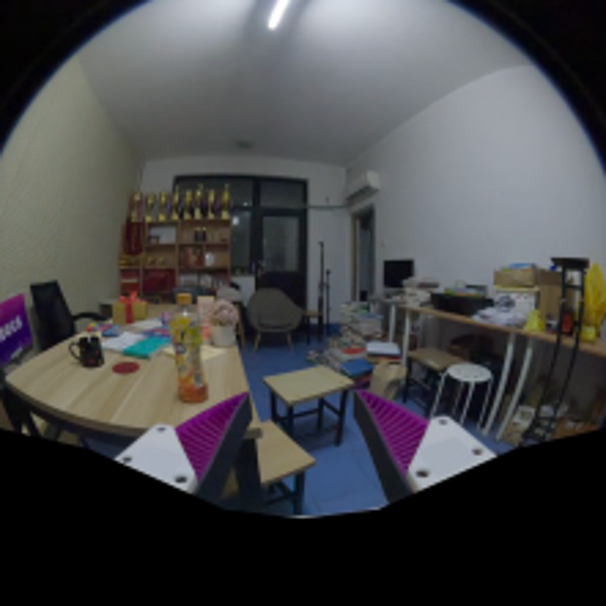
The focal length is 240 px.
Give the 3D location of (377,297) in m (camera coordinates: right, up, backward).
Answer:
(0.929, 0.068, -2.919)

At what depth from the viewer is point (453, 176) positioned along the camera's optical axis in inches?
69.24

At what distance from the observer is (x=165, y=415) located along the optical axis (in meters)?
0.357

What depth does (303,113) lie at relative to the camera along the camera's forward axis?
2.351 meters

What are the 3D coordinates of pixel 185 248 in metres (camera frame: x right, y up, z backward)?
(-1.759, 0.816, -3.217)

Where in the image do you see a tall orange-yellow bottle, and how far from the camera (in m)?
(187,363), 0.415 m

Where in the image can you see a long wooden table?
(78, 393)

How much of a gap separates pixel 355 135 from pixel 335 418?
3.600 metres

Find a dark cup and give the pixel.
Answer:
(89,349)

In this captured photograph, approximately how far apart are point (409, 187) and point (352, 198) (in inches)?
61.06

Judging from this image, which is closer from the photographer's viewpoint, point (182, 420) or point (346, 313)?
point (182, 420)

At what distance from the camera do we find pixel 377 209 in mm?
3252

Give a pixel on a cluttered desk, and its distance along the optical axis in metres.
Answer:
(503, 319), 1.040 metres

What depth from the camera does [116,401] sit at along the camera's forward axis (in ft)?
1.148

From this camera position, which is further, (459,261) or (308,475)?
(459,261)

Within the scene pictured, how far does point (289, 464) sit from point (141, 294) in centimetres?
351.2

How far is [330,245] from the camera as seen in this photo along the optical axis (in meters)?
4.260

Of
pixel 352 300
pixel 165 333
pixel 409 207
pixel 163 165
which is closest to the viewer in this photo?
pixel 165 333

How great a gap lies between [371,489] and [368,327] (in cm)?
172.1

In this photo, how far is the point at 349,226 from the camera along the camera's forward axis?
431.3cm

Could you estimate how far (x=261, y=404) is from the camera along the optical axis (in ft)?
5.878
